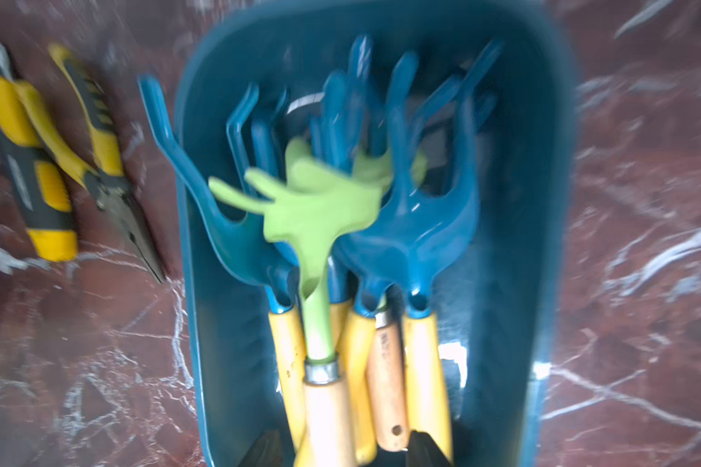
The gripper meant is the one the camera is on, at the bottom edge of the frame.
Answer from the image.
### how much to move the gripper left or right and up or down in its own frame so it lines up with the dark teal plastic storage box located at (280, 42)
Left 2.8 cm; up 11.1 cm.

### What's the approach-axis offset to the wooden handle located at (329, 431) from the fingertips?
Approx. 3.7 cm.

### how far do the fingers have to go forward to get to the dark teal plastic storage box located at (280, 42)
Approx. 10.3 cm.

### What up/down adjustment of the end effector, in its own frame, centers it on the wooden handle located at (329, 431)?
Down 4.0 cm.

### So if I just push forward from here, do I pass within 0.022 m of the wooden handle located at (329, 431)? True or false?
False.

